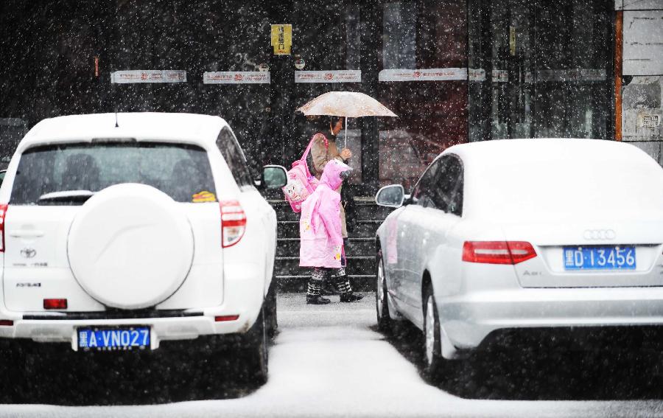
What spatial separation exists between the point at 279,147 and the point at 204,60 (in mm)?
2132

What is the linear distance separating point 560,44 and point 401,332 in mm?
9498

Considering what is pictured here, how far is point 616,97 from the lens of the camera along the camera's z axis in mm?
16812

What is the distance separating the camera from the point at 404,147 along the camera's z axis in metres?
17.8

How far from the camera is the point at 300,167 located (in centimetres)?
1222

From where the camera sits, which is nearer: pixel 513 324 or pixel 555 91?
pixel 513 324

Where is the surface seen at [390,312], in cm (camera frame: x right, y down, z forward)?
(57, 100, 945)

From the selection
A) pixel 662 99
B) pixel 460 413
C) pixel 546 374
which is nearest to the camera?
pixel 460 413

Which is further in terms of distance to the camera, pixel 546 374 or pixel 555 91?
pixel 555 91

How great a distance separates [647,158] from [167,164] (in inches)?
137

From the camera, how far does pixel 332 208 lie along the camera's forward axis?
11.5m

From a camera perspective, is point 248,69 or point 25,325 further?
point 248,69

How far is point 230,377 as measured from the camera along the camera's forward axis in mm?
7258

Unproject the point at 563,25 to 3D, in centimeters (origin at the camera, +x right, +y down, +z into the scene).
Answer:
(413, -326, 1734)

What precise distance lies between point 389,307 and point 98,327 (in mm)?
3919

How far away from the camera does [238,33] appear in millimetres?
17906

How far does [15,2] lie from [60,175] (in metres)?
12.8

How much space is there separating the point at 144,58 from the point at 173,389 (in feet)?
39.5

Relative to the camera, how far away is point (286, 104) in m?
17.8

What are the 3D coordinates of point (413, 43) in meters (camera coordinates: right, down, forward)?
(1.49, -3.00, 17.72)

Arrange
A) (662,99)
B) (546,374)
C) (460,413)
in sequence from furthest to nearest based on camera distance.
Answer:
(662,99) > (546,374) > (460,413)

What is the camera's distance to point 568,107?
1744 cm

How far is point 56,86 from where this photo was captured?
59.3ft
